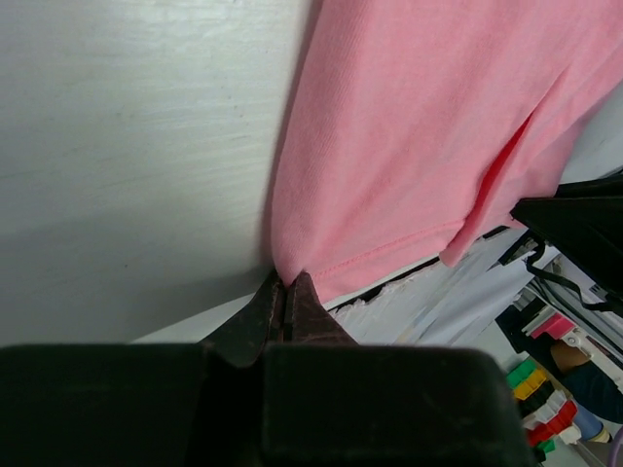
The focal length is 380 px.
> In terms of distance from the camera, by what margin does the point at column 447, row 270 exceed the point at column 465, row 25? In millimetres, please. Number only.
183
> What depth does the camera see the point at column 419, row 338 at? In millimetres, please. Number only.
449
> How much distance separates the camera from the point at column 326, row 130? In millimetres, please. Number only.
101
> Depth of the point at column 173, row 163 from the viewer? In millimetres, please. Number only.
88
